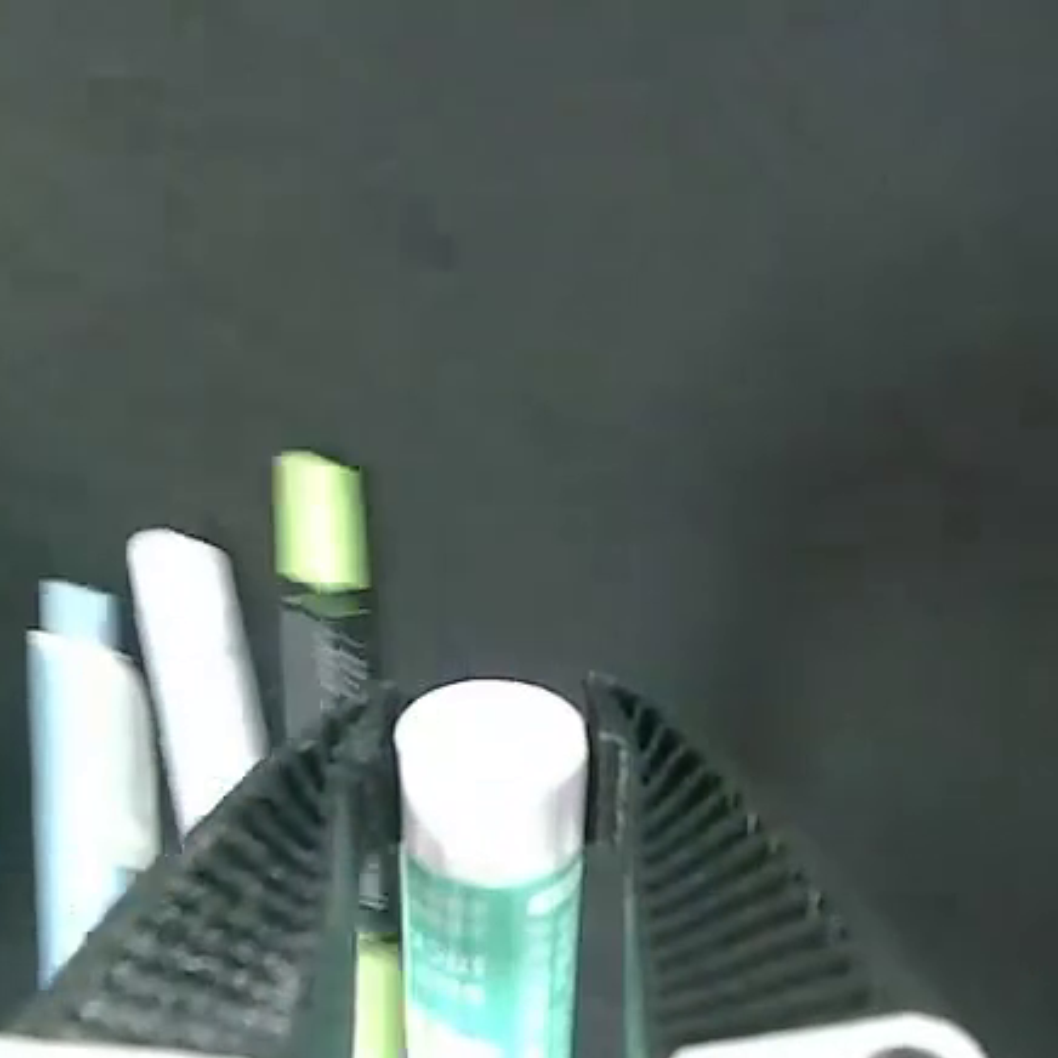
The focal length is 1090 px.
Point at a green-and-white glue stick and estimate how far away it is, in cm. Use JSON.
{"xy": [486, 896], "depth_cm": 12.3}
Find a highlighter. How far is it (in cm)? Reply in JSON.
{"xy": [319, 520], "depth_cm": 22.9}
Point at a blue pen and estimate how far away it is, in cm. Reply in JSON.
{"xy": [74, 729], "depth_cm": 22.2}
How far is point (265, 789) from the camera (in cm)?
11.1
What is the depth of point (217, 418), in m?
0.23
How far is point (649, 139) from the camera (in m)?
0.24
